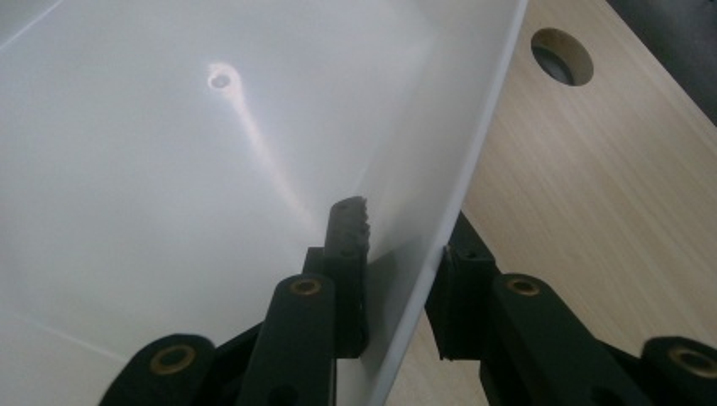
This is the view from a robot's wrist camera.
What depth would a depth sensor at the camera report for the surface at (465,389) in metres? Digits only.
0.163
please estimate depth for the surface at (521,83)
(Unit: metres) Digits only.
0.237
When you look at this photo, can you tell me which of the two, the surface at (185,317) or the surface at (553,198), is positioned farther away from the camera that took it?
surface at (553,198)
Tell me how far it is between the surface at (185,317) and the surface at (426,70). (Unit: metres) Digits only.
0.170
